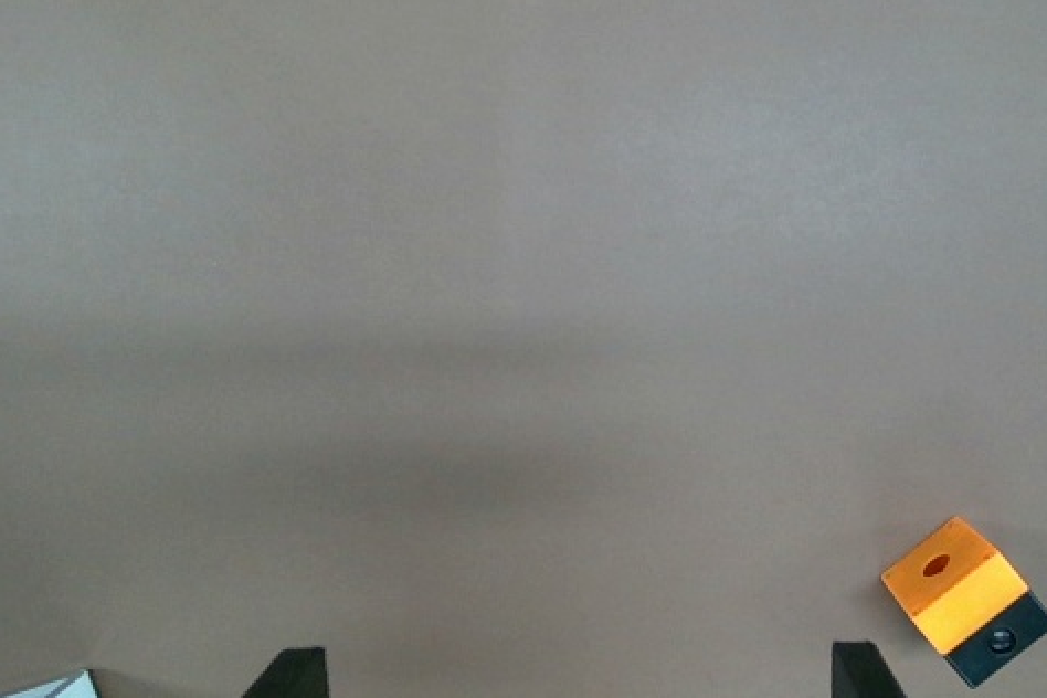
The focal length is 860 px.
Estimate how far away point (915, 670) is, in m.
0.63
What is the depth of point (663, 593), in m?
0.62
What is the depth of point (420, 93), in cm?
57.1
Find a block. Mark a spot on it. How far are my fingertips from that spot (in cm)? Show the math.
Where the fingertips would meet: pixel (580, 659), depth ≈ 16.4 cm
Block: pixel (957, 588), depth ≈ 54.1 cm
Ahead = object depth - fingertip depth = 54.1 - 16.4 = 37.7 cm
Right of the fingertips ≈ 21.4 cm
Down from the fingertips ≈ 9.3 cm
Straight-line distance = sqrt(ahead^2 + right^2 + down^2) = sqrt(37.7^2 + 21.4^2 + 9.3^2) = 44.3 cm
